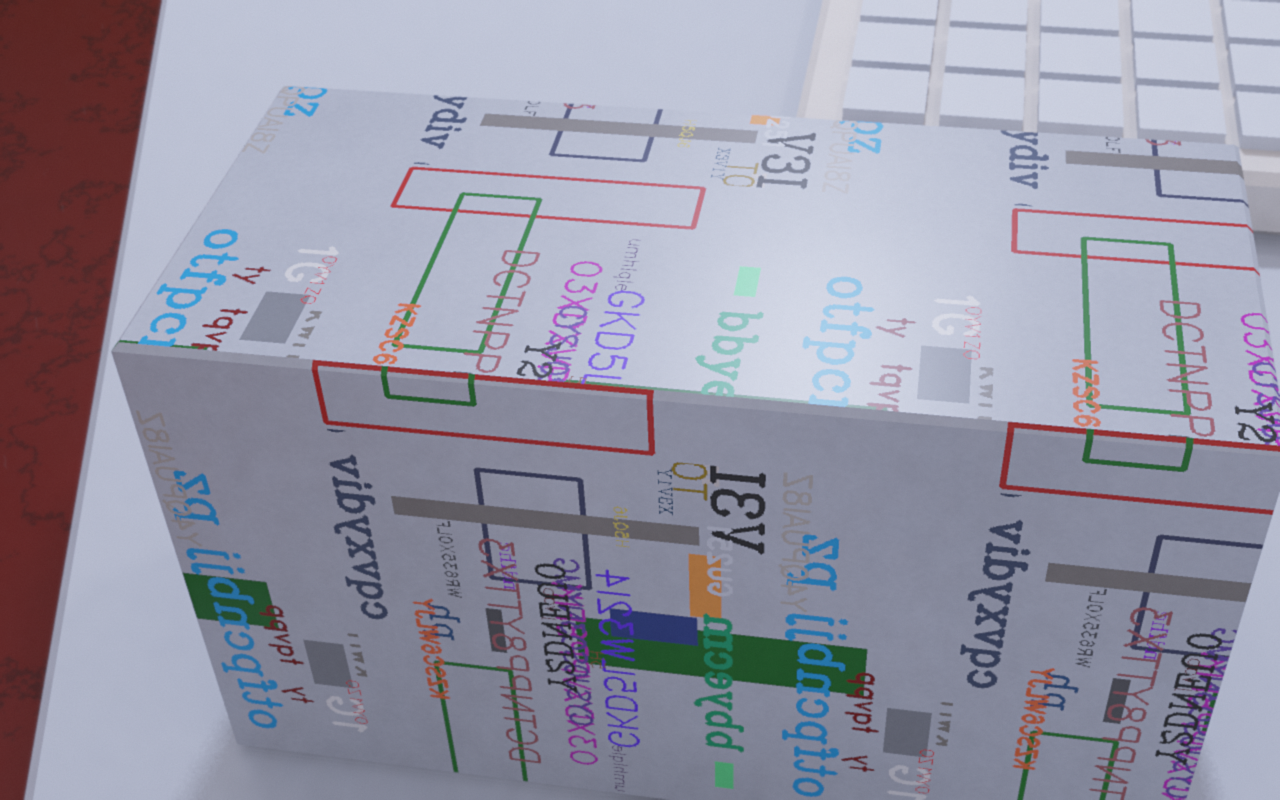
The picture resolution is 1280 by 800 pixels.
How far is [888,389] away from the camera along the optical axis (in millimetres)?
177

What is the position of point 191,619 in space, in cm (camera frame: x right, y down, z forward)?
(-6.9, 3.4, 25.6)

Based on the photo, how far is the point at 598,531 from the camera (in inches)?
7.63

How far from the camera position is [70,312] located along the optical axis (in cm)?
137.1

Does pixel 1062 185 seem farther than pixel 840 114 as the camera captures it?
No

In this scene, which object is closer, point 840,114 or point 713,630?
point 713,630

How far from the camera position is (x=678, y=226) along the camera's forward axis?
0.201 m

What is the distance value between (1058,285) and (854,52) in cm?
16.5

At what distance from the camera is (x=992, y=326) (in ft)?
0.606

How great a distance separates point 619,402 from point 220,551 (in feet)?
0.200

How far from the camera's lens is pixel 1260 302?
0.611ft

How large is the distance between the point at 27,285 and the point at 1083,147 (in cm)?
132.3

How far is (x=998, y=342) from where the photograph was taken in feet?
0.599

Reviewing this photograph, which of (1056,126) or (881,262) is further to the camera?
(1056,126)

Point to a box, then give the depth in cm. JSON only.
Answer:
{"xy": [715, 447], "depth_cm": 18.2}

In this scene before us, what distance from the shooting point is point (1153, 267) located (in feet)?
0.629

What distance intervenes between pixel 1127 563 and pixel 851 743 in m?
0.047

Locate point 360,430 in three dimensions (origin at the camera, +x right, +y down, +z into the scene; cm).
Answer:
(-3.2, 0.3, 19.0)
